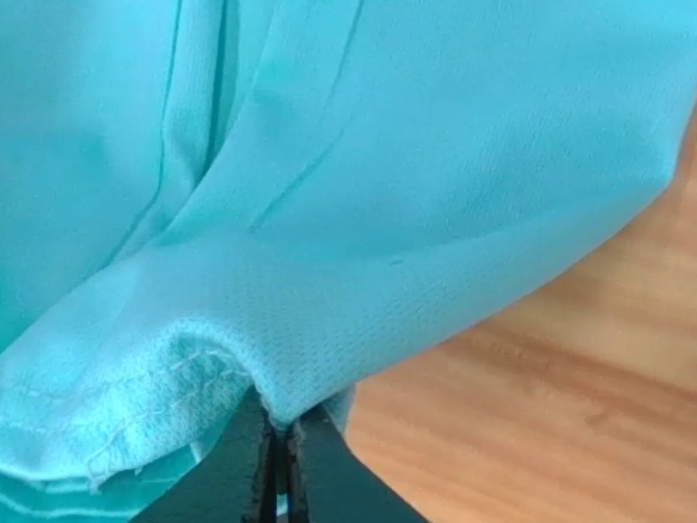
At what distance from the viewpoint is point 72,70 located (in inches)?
10.40

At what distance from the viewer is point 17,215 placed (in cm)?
23.7

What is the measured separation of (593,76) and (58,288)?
5.56 inches

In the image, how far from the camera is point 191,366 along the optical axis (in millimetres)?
145

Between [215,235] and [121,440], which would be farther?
[215,235]

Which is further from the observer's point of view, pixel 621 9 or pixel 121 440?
pixel 621 9

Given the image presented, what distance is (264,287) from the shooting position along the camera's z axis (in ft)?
0.479

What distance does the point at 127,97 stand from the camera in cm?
25.9

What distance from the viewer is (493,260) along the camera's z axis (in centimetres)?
18.7

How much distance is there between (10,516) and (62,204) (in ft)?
0.297

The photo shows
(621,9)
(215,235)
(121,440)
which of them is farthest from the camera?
(215,235)

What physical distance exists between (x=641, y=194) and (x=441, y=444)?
87 millimetres

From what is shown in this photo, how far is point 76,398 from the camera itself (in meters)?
0.160

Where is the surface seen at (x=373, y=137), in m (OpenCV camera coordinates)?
(0.006, -0.032, 0.236)

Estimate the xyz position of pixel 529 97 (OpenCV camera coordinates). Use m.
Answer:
(0.043, -0.039, 0.223)

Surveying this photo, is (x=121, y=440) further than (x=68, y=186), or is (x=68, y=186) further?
(x=68, y=186)

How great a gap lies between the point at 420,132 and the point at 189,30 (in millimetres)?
70

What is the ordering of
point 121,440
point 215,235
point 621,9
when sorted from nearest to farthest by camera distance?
1. point 121,440
2. point 621,9
3. point 215,235

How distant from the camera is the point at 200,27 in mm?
245

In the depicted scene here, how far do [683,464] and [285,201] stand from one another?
12.2 centimetres

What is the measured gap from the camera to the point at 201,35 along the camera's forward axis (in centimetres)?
24.5

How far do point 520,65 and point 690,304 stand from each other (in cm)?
7.2

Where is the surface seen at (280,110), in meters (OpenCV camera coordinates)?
(-0.019, -0.040, 0.242)
